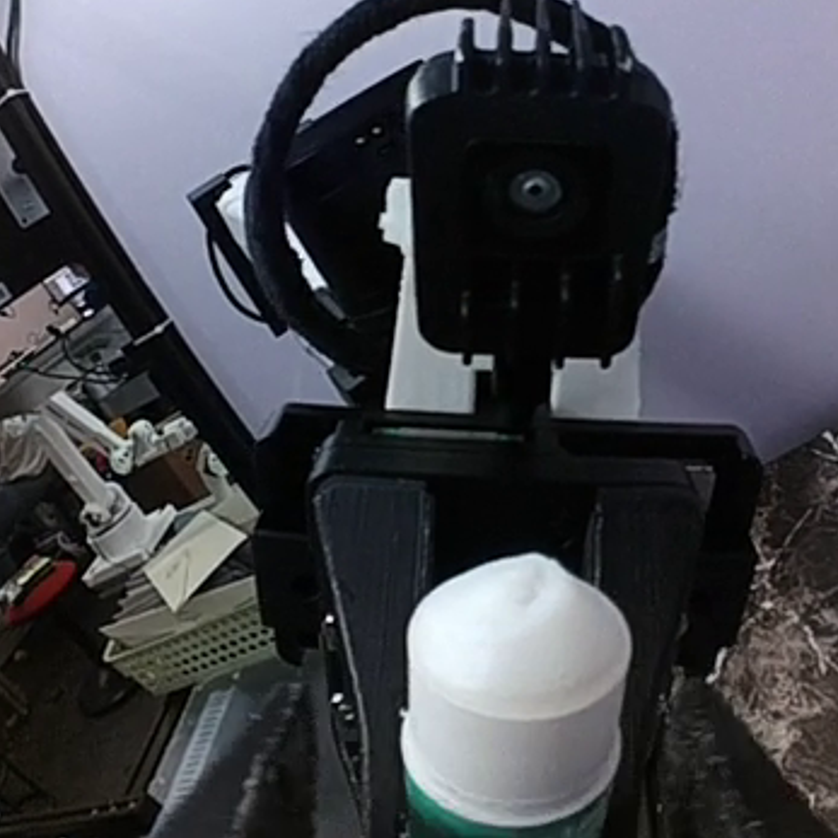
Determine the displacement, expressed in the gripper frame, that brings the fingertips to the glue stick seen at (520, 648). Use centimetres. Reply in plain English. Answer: To get to the glue stick: 0.2cm to the right, 3.1cm up and 1.4cm back.
